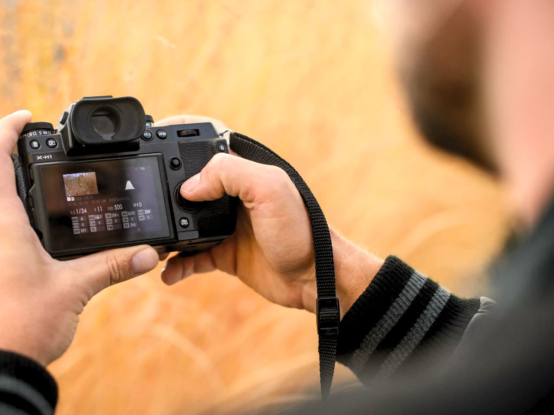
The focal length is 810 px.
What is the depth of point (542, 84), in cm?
36.3
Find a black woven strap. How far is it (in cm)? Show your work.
Location: (320, 255)
Opposite edges: (262, 144), (326, 394)
Size in the image = sqrt((326 - 262)**2 + (394 - 144)**2) = 258 px
Physical size ~ 15.8 cm
Distance from the camera = focal length * physical size / size in the image = 810 * 15.8 / 258 = 49.6 cm
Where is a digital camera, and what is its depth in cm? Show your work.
Location: (117, 181)
Opposite edges: (14, 162), (234, 199)
Size in the image = sqrt((234 - 14)**2 + (199 - 162)**2) = 223 px
Physical size ~ 13.2 cm
Distance from the camera = focal length * physical size / size in the image = 810 * 13.2 / 223 = 47.9 cm
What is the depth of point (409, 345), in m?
0.481
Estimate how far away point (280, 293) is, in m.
0.554
